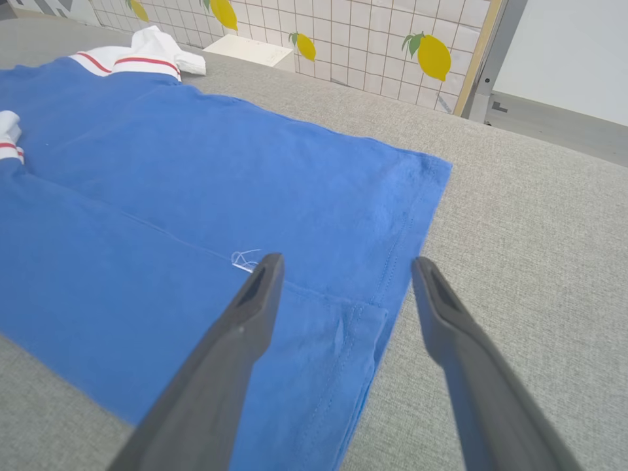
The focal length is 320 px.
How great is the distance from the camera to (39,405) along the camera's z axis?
174mm

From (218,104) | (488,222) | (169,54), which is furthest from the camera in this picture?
(169,54)

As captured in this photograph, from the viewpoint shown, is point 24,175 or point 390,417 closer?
point 390,417

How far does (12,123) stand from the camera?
0.29 meters

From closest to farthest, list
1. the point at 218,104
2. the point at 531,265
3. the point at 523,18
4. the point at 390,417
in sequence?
the point at 390,417, the point at 531,265, the point at 218,104, the point at 523,18

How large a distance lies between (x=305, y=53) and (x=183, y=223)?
814mm

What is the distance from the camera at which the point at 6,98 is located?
13.39 inches

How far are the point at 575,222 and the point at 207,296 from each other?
0.888 ft

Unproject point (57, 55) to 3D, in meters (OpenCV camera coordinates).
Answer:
(-0.319, -0.225, 0.407)

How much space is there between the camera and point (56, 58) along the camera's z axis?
1.202ft

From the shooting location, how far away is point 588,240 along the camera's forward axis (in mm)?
222

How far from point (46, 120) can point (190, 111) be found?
134 mm

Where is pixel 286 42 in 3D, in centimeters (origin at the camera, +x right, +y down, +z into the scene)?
(-7.3, -52.8, 88.5)

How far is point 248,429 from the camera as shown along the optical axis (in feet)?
0.52

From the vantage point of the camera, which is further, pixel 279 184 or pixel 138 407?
pixel 279 184

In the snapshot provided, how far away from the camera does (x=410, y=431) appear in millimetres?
156

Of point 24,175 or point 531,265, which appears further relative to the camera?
point 24,175

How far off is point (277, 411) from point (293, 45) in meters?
0.94

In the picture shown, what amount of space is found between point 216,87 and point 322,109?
118 millimetres

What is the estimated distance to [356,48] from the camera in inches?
31.51

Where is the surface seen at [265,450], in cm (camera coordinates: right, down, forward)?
(-2.3, 10.1, 15.2)

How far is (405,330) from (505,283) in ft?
0.25

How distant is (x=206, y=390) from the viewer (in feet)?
0.21
